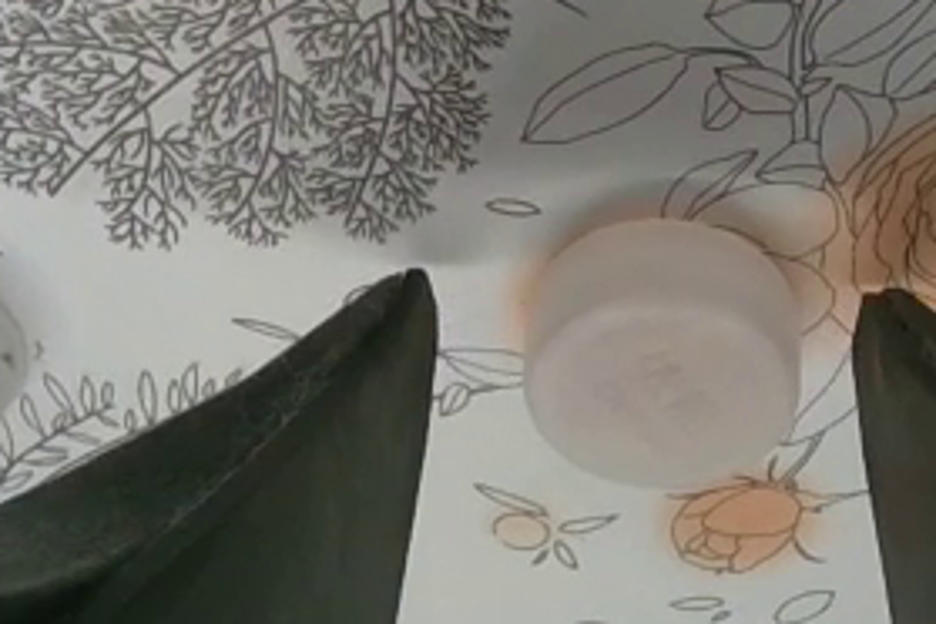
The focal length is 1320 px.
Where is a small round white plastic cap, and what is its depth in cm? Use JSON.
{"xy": [665, 330], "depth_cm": 14.5}
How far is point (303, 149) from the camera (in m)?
0.149
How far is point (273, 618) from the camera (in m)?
0.089
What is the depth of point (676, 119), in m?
0.145
